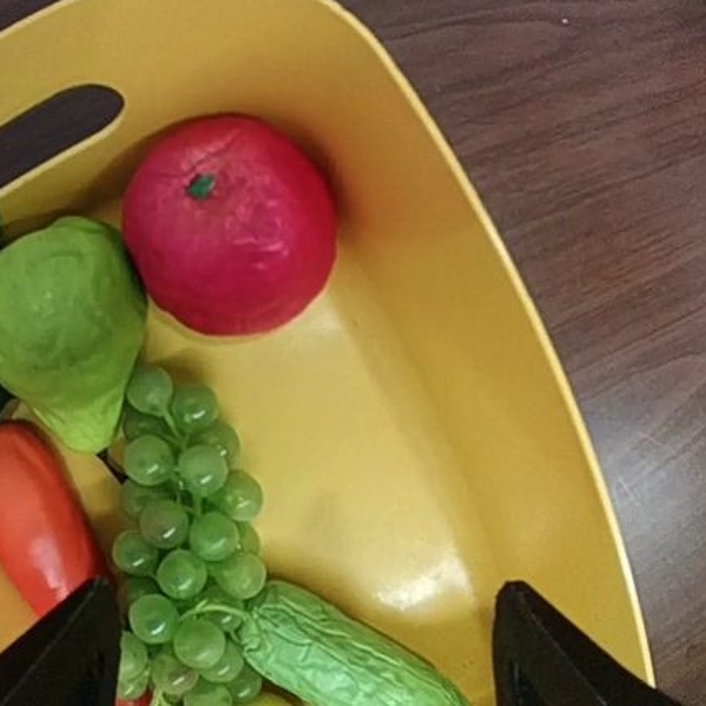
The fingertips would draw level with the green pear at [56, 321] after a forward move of 0.086 metres.
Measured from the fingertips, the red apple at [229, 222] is 0.108 metres away.
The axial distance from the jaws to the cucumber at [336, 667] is 0.051 metres.
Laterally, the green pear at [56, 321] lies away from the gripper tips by 0.079 metres to the left.
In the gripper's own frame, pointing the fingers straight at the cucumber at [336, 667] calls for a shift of 0.012 metres to the right and 0.106 metres down.
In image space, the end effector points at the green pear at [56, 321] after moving up.
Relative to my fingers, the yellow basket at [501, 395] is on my right.
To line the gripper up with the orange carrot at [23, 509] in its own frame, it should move 0.107 metres to the left and 0.053 metres down.
